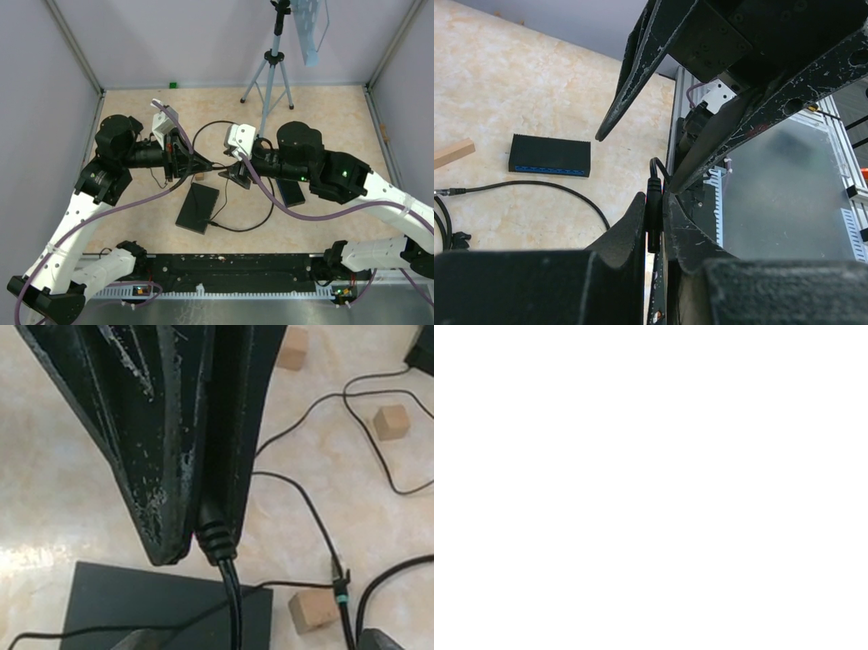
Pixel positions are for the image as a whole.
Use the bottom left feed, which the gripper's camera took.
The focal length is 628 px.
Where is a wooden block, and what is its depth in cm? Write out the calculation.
Pixel: (313, 612)
Edge pixels: (290, 615), (335, 602)
Size in pixels = sqrt((335 - 290)^2 + (615 - 602)^2) = 47 px
Actual size ≈ 3.8 cm
Depth = focal length * actual size / size in pixels = 628 * 3.8 / 47 = 50.8 cm
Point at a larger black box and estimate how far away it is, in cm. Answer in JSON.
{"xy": [139, 607], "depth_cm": 48.4}
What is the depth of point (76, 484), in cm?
53.9
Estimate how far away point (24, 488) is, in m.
0.526
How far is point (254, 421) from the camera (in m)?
0.137
